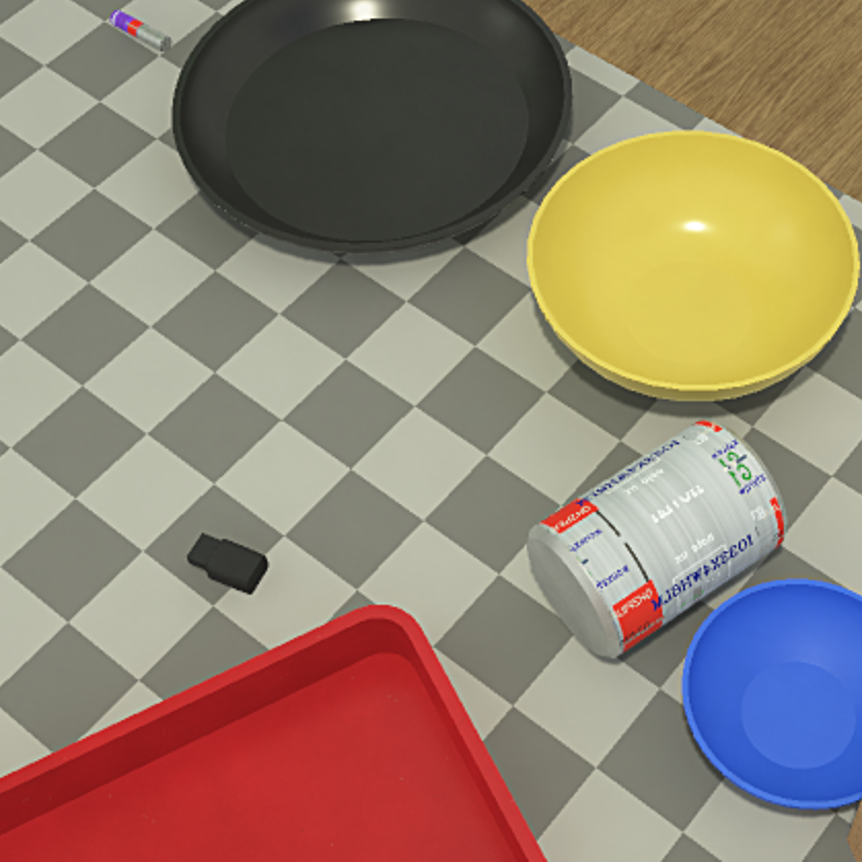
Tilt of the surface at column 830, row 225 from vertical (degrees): 20°
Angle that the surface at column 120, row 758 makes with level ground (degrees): 90°
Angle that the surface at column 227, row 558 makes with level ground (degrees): 1°
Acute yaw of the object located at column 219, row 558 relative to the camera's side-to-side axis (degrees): 27°
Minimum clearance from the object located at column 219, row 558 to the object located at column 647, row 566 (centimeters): 13 cm
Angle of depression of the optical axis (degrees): 57°
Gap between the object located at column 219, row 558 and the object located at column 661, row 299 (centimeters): 19 cm
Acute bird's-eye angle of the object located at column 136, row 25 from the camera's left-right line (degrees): 38°
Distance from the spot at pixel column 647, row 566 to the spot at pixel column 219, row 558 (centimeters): 22 cm
